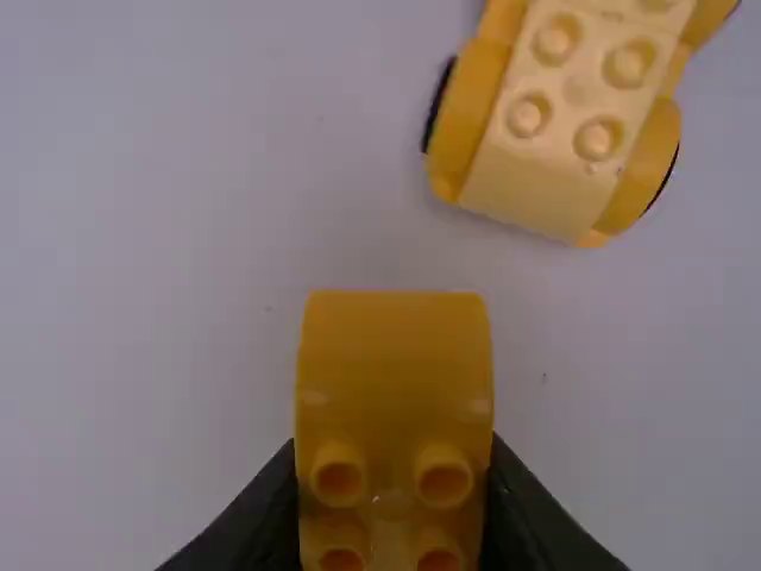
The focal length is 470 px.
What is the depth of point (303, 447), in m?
0.076
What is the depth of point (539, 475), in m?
0.163
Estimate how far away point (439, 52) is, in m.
0.141
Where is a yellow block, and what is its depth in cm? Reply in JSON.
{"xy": [395, 399], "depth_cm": 7.5}
